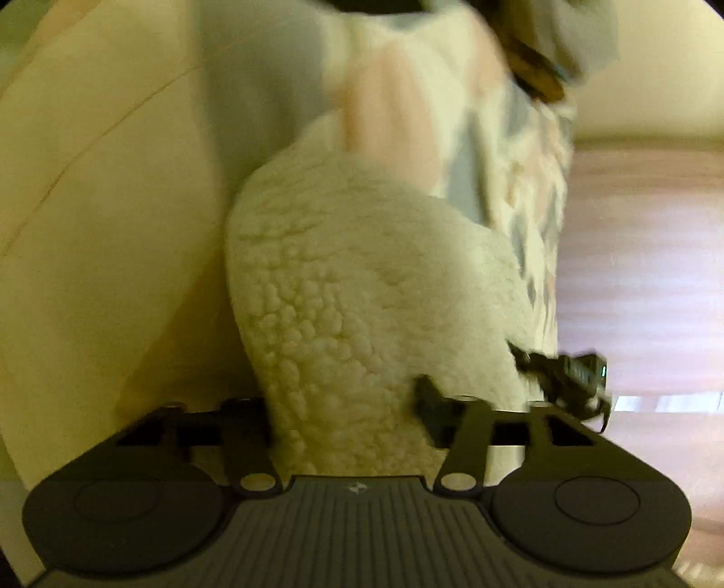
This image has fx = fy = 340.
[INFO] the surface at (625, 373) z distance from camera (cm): 140.0
